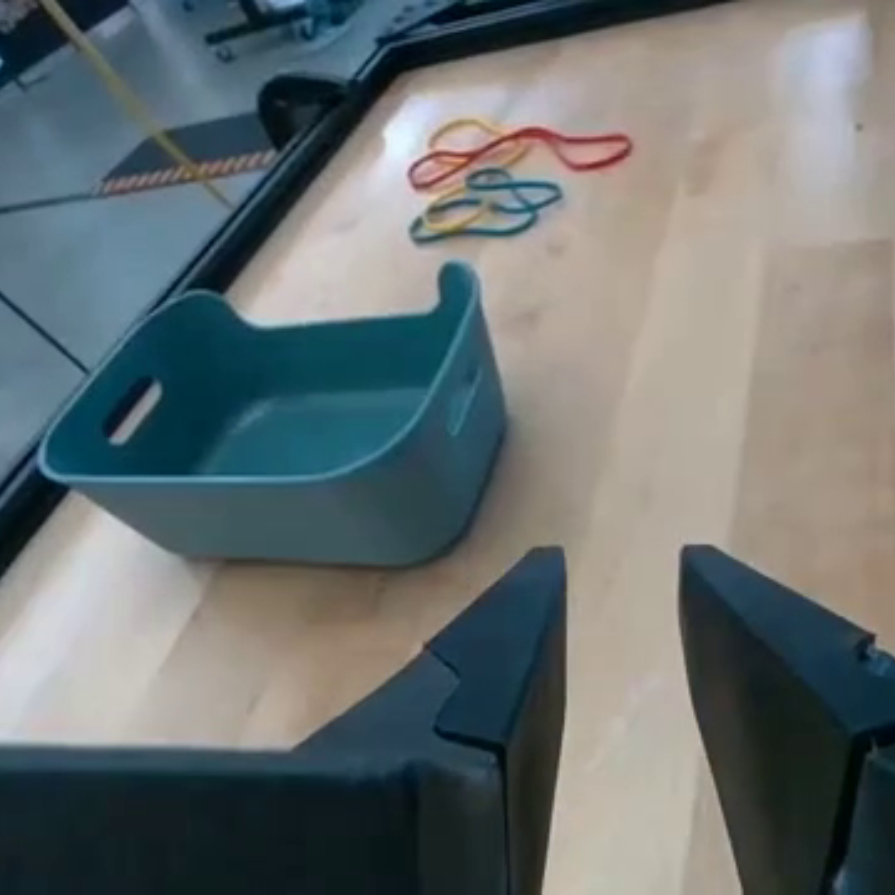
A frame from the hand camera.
Operator: State whether the teal basket seen at (272, 443) appears left or right of the gripper.
Robot: Left.
